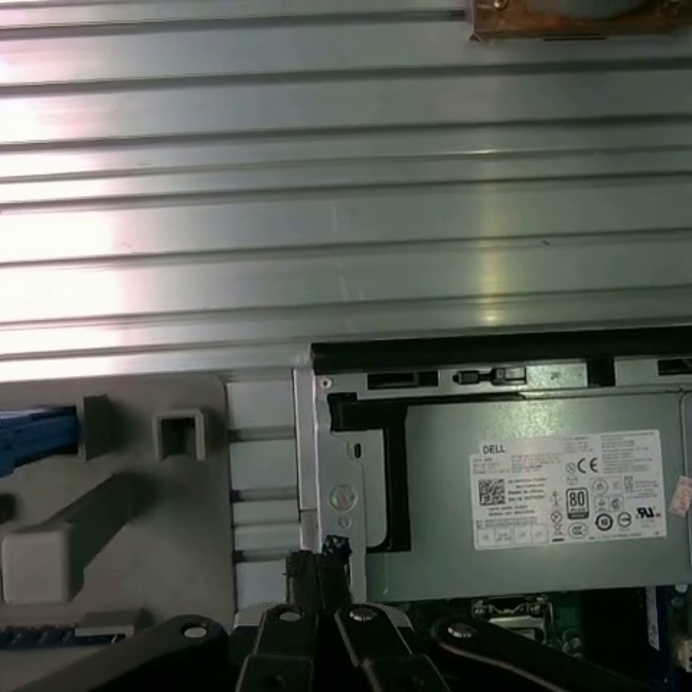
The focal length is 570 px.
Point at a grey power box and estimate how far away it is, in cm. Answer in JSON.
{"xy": [587, 462], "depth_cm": 22.2}
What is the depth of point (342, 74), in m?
0.38
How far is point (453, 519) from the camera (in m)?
0.22
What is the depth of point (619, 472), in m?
0.22
